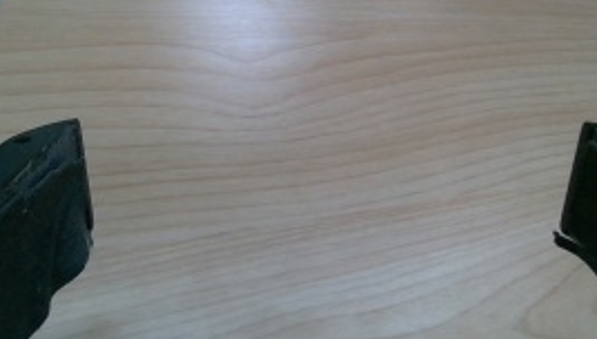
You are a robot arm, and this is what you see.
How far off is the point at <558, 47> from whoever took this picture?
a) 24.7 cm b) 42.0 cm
a
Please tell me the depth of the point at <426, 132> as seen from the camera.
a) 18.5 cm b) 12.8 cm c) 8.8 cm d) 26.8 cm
a
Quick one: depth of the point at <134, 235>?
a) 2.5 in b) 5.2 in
b
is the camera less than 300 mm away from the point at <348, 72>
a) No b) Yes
b
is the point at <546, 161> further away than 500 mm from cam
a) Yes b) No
b
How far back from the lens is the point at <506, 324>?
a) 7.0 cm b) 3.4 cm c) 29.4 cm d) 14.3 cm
d
